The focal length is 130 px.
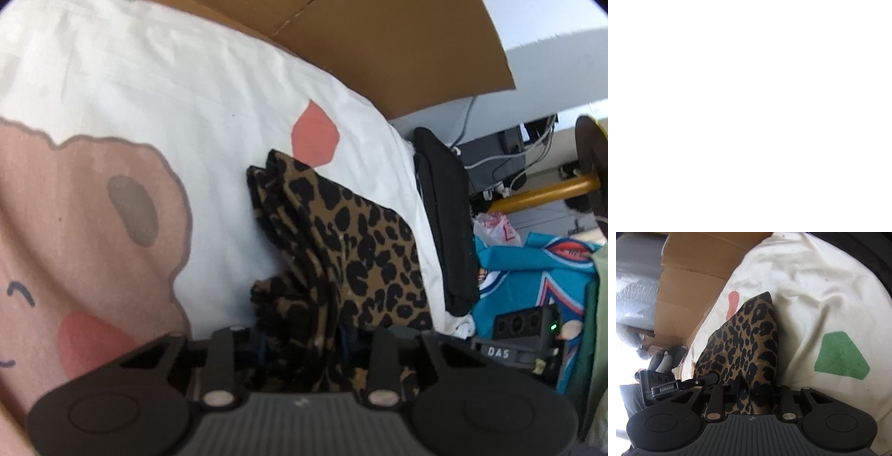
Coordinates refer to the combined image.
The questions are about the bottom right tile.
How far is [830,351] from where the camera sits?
10.5 cm

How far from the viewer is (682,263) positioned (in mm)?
247

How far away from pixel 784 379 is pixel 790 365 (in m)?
0.019

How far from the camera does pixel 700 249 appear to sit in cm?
22.5

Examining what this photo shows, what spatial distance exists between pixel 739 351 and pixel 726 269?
11.34 inches

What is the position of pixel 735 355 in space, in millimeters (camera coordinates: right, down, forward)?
(-21, 9, 164)

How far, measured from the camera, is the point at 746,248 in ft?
0.829

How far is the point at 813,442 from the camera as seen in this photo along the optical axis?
1.51 inches

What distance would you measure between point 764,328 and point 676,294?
0.432 metres

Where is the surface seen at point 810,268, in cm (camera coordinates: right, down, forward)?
(7.4, -10.0, 12.5)

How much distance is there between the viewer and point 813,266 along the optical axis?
0.122 m

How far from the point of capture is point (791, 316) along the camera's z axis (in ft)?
0.479

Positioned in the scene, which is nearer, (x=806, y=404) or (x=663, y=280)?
(x=806, y=404)

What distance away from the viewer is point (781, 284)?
0.532ft

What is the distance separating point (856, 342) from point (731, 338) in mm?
156

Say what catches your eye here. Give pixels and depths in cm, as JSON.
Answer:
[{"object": "cardboard", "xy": [688, 283], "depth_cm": 34.2}, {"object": "sheet", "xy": [814, 283], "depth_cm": 12.1}]

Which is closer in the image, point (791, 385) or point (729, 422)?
point (729, 422)

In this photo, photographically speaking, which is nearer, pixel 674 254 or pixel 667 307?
pixel 674 254
